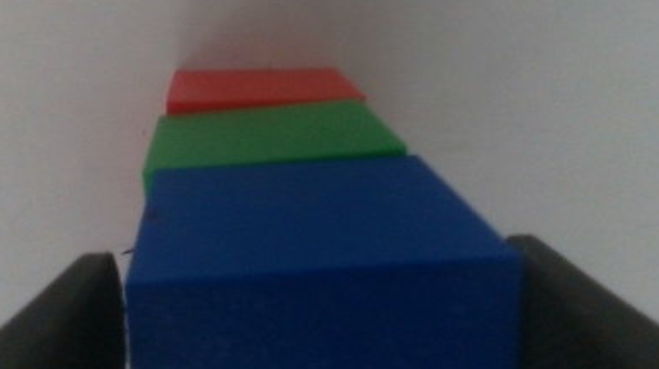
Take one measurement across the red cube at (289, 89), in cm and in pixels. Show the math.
Actual size ≈ 5.4 cm
Edge pixels: (168, 92), (356, 88)
Apparent size = √((356 − 168)² + (92 − 88)²) = 188 px
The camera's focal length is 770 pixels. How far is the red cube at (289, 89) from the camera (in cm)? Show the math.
Depth = focal length × actual size ÷ apparent size = 770 × 5.4 ÷ 188 = 22.1 cm
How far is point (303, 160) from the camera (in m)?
0.170
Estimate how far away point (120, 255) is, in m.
0.240
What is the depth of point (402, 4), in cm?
23.5
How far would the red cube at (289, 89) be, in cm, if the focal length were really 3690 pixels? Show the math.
Depth = focal length × actual size ÷ apparent size = 3690 × 5.4 ÷ 188 = 106.0 cm
